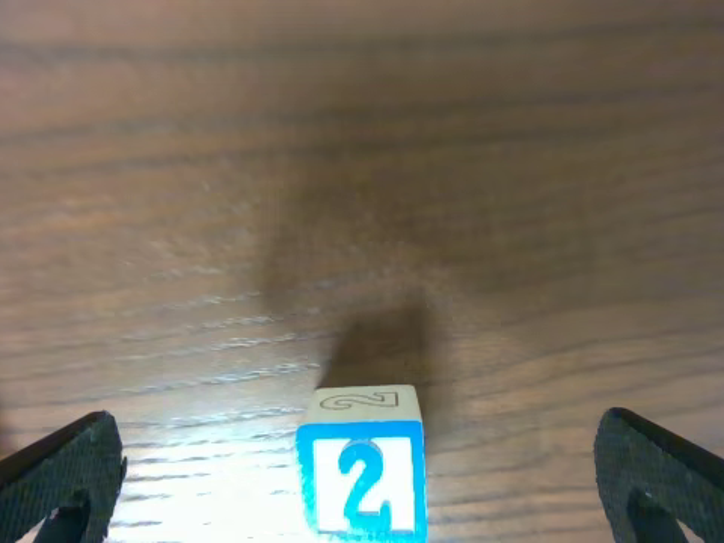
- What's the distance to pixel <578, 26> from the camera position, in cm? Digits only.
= 13.5
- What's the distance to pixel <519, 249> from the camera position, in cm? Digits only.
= 13.8
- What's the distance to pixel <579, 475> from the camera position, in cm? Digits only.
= 14.0
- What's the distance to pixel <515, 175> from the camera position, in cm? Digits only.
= 13.7
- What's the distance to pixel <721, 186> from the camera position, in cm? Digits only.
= 13.5
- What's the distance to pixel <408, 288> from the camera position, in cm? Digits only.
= 14.0
